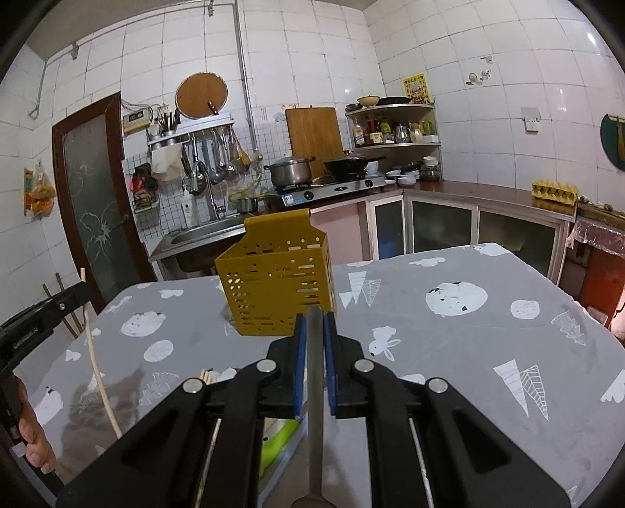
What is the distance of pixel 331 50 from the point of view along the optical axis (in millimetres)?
1541

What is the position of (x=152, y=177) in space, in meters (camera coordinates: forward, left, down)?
(1.195, 1.000, -0.488)

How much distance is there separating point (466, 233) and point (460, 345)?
1.14 meters

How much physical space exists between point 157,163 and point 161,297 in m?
1.06

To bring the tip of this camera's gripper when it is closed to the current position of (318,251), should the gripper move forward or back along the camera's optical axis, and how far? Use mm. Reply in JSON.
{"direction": "forward", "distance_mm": 163}

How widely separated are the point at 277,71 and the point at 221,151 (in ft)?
2.61

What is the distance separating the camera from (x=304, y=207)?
1.26m

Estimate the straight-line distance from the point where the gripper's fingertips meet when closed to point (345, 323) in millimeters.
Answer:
231

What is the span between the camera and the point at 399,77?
165.6 centimetres

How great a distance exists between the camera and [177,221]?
1.44 metres

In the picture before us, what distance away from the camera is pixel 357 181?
1.41 m

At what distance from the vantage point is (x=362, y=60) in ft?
5.53

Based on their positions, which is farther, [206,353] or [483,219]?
[483,219]

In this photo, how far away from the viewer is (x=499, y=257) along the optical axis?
42.2cm

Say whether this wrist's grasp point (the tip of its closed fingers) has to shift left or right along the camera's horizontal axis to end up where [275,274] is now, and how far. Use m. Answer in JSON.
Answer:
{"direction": "left", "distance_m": 0.050}

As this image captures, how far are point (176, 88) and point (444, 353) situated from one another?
1.93m

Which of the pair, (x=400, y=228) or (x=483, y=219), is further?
(x=400, y=228)

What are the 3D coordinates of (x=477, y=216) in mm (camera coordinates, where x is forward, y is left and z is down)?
(1034, -858, -208)

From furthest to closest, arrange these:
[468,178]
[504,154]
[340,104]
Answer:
[340,104] > [468,178] > [504,154]

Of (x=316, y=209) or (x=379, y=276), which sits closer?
(x=379, y=276)

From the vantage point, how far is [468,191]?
3.827 ft

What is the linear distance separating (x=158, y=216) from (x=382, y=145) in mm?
1722

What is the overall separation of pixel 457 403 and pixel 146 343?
0.47 meters

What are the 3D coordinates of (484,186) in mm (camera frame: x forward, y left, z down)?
(1280, -1157, -474)

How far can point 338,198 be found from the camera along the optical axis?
1340 millimetres

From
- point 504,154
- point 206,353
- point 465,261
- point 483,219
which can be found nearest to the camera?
point 206,353

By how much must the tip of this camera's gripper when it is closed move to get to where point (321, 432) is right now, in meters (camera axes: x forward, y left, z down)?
(-0.033, -0.003, 0.051)
